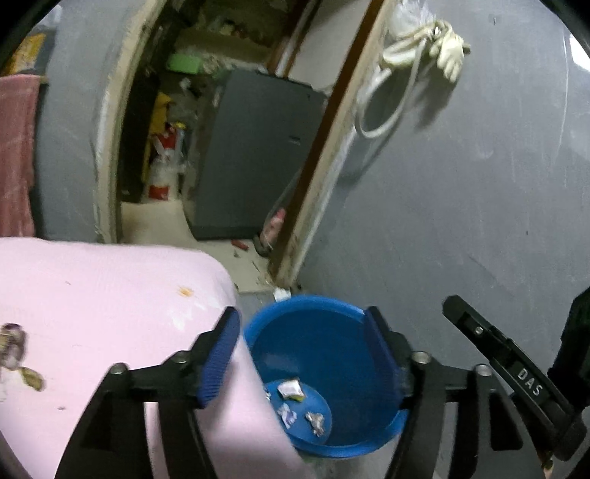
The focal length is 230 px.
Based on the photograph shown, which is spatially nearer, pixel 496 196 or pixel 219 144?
pixel 496 196

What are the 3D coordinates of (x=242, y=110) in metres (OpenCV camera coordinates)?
(-0.219, -0.540, 0.851)

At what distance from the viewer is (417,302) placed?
60.1 centimetres

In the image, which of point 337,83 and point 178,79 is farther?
point 178,79

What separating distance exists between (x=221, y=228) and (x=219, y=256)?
5.79 inches

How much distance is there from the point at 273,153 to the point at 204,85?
74.0 centimetres

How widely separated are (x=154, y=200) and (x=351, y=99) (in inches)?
51.27

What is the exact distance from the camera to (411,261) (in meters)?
0.631

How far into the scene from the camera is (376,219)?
75.2 cm

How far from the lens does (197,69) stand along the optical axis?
3.862 ft

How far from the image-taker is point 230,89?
769 mm

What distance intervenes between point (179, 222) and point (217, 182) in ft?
1.346

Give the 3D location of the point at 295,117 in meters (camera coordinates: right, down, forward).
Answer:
(0.001, -0.576, 0.987)

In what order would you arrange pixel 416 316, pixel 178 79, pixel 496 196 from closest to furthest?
1. pixel 496 196
2. pixel 416 316
3. pixel 178 79

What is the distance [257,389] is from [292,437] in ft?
0.357

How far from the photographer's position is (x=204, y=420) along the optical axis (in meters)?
0.105

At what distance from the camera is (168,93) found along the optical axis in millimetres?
1105

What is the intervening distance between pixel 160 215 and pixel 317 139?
98.4cm

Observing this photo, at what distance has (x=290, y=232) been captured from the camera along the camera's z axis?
3.095ft

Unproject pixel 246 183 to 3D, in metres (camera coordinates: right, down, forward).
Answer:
(-0.228, -0.265, 1.060)

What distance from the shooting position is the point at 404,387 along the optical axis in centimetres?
6.0

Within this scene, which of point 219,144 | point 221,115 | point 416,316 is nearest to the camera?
point 416,316

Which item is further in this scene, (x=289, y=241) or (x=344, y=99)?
(x=289, y=241)
